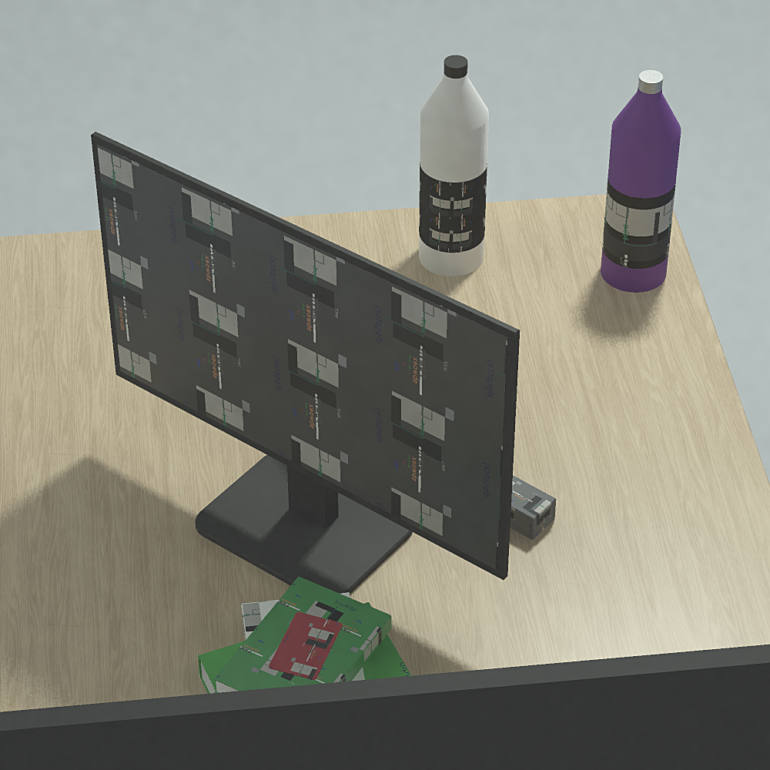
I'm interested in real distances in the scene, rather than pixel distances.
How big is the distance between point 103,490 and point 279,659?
418 millimetres

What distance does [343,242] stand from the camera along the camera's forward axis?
3.091 metres

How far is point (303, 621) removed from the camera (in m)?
2.457

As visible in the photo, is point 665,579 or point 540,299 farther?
point 540,299

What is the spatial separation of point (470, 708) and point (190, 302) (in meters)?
0.838

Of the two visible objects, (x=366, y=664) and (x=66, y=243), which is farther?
(x=66, y=243)

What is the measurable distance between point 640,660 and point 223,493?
931mm

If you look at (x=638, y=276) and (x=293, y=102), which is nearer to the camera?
(x=638, y=276)

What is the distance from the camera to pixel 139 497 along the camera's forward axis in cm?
271.7

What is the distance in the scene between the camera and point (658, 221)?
2939mm

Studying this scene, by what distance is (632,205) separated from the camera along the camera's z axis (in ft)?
9.573

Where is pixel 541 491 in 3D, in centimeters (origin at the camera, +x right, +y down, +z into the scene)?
(18.4, 12.5, 267.3)

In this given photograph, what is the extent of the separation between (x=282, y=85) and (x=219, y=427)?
7.586ft

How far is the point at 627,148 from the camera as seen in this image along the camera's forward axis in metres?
2.868

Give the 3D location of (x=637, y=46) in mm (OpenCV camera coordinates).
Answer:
(554, -743, 4987)

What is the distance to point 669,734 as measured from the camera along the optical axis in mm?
1920

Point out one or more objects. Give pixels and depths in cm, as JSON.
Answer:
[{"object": "card", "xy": [306, 645], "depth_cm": 243.1}]

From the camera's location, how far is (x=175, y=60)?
494.7 centimetres
